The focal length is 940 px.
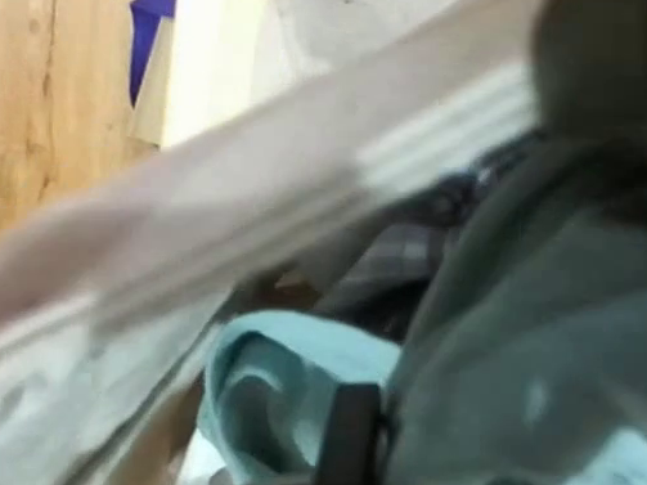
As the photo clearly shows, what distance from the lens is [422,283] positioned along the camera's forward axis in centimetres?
23.6

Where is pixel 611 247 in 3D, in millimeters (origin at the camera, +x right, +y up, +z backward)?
(39, -1, -125)

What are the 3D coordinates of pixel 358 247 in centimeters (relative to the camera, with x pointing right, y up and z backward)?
(0.9, -0.1, -24.8)

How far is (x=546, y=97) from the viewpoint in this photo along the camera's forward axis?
8.0cm

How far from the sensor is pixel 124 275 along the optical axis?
4.15 inches

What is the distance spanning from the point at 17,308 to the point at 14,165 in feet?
3.592

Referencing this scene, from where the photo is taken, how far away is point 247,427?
260mm

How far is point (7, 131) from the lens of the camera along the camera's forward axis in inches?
44.64

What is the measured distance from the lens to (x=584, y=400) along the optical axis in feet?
0.394

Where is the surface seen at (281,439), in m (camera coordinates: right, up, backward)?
(-0.011, -0.053, -0.257)

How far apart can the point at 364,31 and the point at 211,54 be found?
13.2cm

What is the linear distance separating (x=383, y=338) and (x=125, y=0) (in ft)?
2.783

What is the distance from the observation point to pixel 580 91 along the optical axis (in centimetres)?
7.9

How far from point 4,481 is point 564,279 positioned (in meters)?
0.086

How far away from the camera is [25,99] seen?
110.5 cm

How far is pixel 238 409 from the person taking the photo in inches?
10.23
